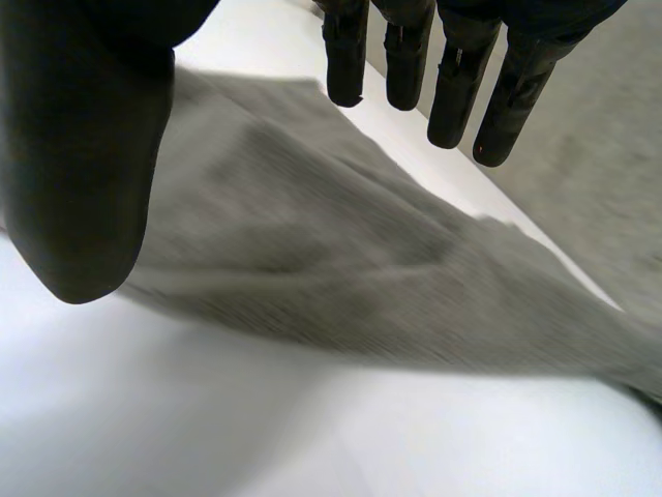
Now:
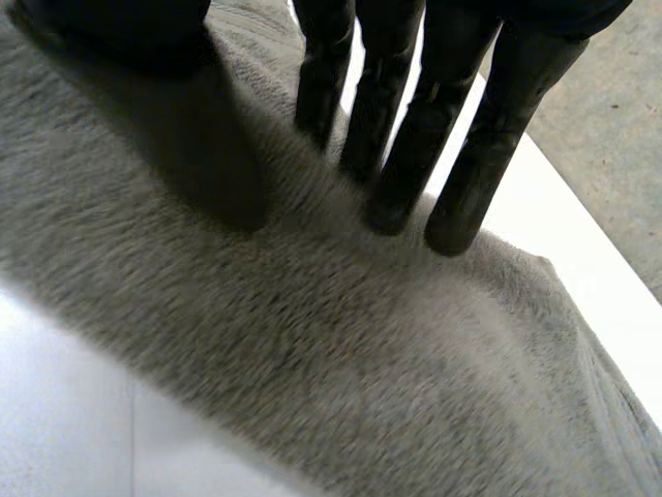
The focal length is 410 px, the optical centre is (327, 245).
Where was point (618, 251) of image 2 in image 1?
[479, 170]
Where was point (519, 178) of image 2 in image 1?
[402, 129]
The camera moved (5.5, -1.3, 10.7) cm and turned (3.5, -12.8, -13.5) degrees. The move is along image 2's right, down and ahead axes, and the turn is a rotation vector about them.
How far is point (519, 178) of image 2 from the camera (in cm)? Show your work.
Same point in image 1: (402, 129)
Lens distortion: small
Corrected for the turn = (402, 129) rotated by (-3.5, 12.8, 13.5) degrees = (524, 181)
Parallax in x = 524 - 519 = 5 px, too small to triangulate
Depth by eye ~ 44.4 cm
